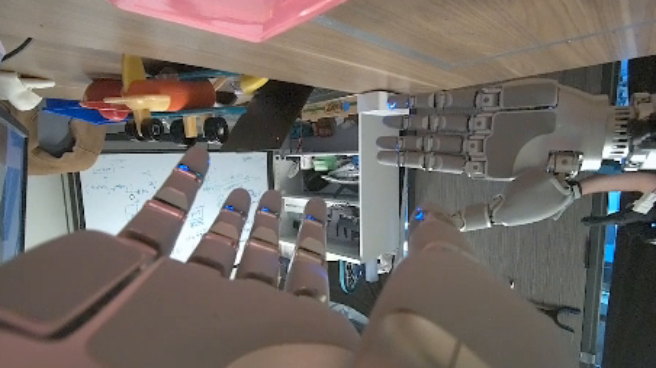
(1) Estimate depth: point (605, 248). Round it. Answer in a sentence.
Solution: In this image, the depth of point (605, 248) is roughly 149cm.
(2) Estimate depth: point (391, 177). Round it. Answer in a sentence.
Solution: In this image, the depth of point (391, 177) is roughly 178cm.
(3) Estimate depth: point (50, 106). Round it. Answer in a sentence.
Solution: In this image, the depth of point (50, 106) is roughly 111cm.
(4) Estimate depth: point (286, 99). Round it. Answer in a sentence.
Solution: In this image, the depth of point (286, 99) is roughly 74cm.
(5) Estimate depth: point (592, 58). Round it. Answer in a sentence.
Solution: In this image, the depth of point (592, 58) is roughly 56cm.
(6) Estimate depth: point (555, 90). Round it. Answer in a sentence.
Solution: In this image, the depth of point (555, 90) is roughly 29cm.
